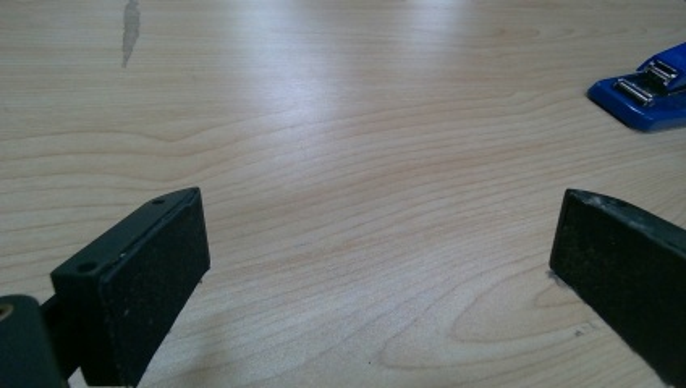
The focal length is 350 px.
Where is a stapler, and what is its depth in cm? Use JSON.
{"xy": [647, 89], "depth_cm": 23.4}
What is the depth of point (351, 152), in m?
0.18
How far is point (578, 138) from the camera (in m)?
0.22
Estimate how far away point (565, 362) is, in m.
0.12
